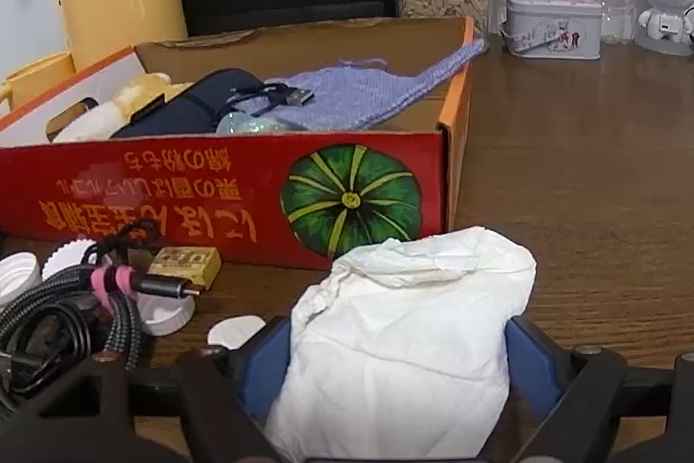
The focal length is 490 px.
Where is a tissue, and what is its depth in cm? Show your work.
Position in the image: (407, 341)
Endpoints: (290, 322), (508, 372)
Apparent size = √((508 − 290)² + (372 − 322)²) = 224 px
Physical size ≈ 6.0 cm
Depth = focal length × physical size ÷ apparent size = 490 × 6.0 ÷ 224 = 13.1 cm
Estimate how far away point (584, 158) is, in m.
0.30
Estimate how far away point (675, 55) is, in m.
0.54
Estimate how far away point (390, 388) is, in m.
0.11
